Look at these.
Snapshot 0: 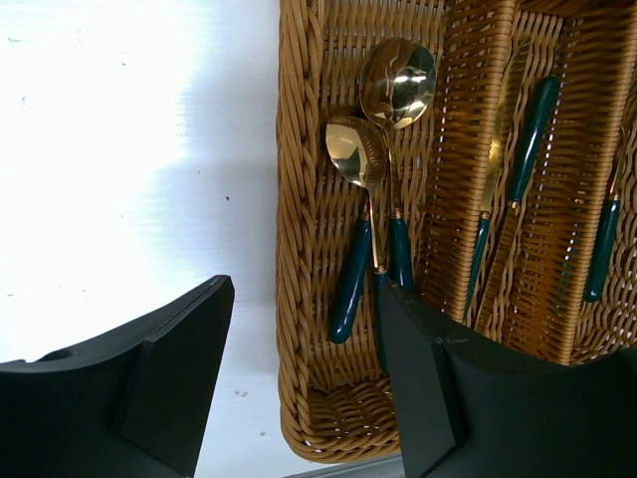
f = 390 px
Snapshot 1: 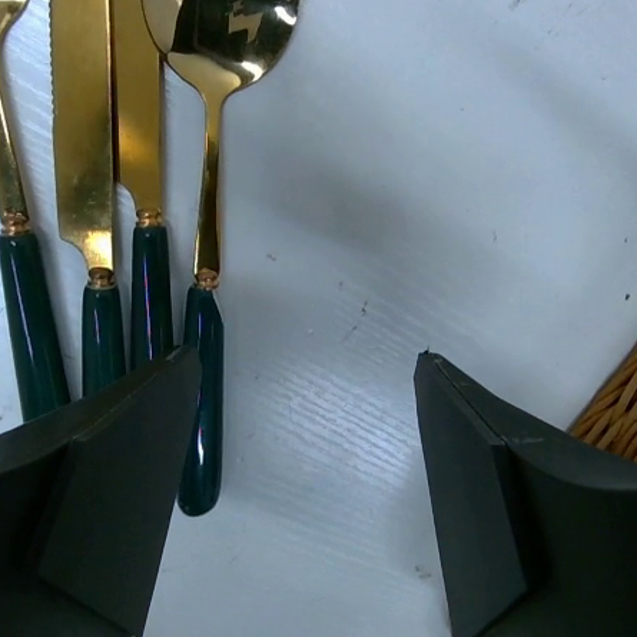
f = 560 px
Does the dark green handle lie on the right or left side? Left.
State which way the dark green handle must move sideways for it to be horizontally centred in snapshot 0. Left.
